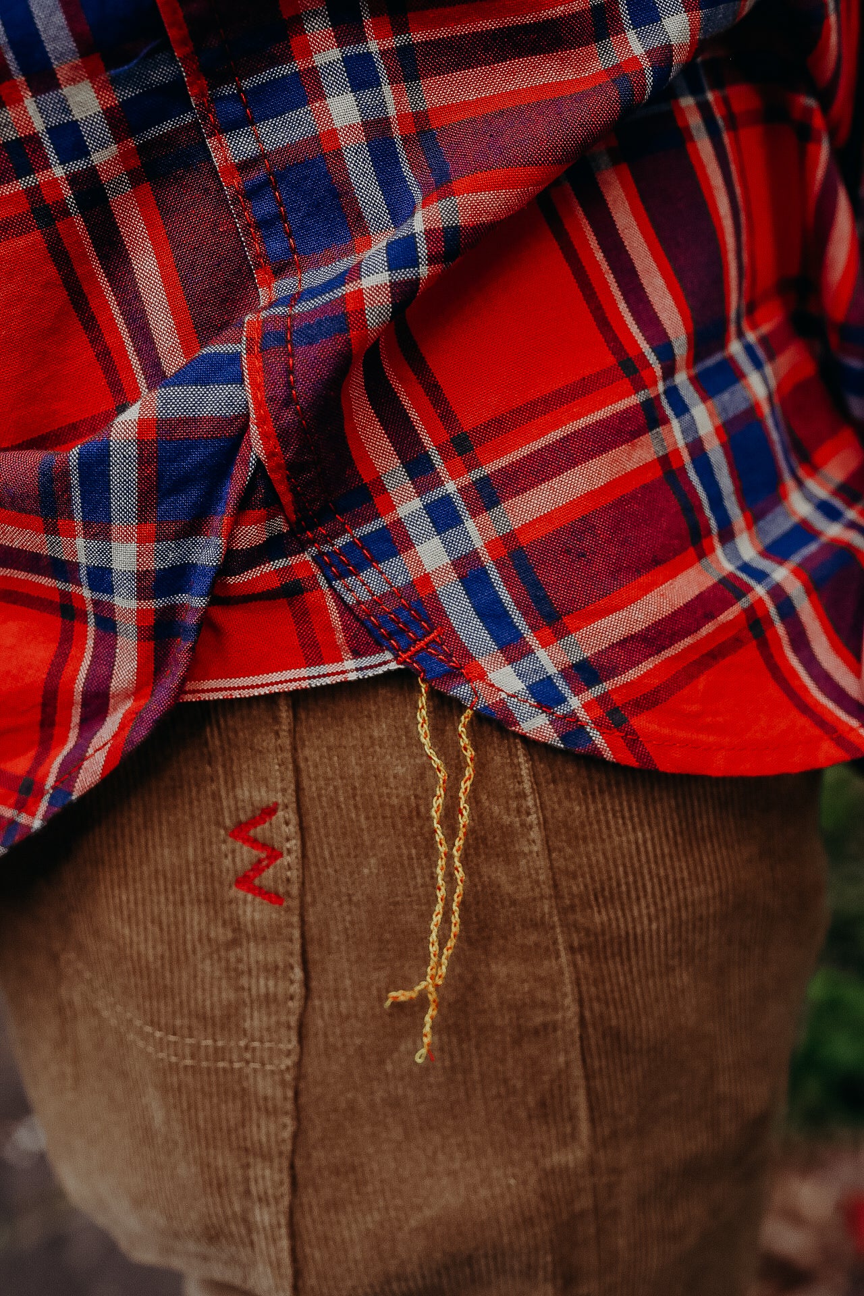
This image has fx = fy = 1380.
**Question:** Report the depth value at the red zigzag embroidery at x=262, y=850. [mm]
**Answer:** roughly 448 mm

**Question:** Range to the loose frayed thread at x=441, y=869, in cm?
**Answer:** roughly 44.1 cm

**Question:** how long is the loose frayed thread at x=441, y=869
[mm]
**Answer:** roughly 122 mm

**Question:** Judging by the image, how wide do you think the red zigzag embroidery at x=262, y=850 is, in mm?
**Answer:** roughly 18 mm

